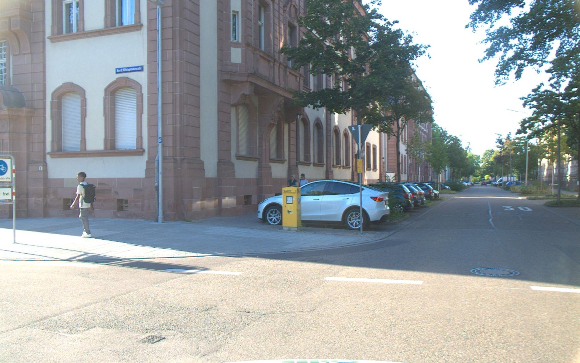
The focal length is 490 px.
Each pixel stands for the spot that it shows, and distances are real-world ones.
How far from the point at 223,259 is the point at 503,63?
15.1 m

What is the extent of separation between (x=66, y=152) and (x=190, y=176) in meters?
5.46

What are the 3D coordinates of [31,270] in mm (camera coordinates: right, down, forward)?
(-4728, 1578, 8747)

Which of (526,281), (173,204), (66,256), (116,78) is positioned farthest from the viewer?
(116,78)

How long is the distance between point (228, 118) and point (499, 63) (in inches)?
441

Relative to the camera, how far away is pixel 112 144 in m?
18.3

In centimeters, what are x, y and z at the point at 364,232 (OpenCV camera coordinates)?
(216, 158, 1505)

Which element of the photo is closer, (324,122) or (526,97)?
(526,97)

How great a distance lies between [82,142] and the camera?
18.6 meters

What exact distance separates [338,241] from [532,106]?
23244mm

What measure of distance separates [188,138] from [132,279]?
9.94 m

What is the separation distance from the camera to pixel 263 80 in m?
21.1

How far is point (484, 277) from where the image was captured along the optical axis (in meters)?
7.58

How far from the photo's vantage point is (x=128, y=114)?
18212 millimetres

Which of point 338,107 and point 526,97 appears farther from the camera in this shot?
point 526,97

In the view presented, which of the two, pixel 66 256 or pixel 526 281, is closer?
pixel 526 281

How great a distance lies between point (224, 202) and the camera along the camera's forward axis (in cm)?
1959

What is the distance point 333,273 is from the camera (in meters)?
8.24

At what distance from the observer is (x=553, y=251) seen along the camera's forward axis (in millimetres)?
10534

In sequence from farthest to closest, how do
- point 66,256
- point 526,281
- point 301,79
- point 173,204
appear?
point 301,79 → point 173,204 → point 66,256 → point 526,281

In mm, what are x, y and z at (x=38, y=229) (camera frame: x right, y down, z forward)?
(-8060, 1511, 15335)

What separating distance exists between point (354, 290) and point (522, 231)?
32.7 feet

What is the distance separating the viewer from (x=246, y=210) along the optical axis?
21784 mm
